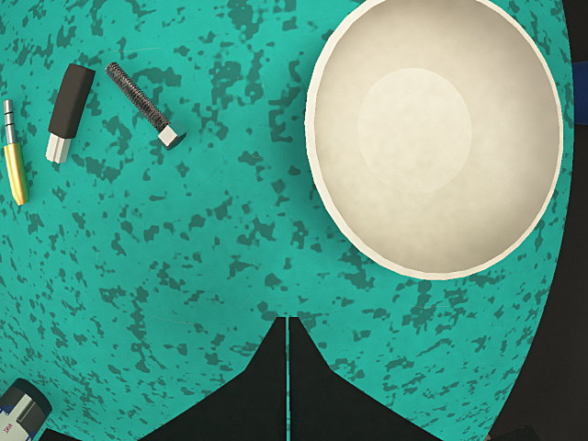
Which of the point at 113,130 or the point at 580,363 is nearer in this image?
the point at 113,130

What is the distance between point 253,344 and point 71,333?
0.141m

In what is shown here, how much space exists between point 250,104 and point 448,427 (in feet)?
0.994

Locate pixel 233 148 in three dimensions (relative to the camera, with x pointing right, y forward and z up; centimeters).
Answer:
(-2.9, 14.6, 3.5)

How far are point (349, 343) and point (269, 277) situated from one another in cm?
6.7

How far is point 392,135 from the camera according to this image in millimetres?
141

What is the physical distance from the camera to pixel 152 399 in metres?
0.196

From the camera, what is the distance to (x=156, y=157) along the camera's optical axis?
0.146m

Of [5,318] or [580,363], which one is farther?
[580,363]

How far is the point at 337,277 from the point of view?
0.544ft

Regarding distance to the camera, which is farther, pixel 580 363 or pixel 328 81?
pixel 580 363

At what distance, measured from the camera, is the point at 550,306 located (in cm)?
39.7

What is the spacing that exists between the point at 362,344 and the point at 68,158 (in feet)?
0.690

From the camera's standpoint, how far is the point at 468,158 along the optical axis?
14.2 centimetres

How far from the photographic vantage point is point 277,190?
0.498ft

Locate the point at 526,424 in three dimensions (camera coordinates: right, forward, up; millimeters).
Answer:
(463, 397, -403)

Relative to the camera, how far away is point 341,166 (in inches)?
5.17
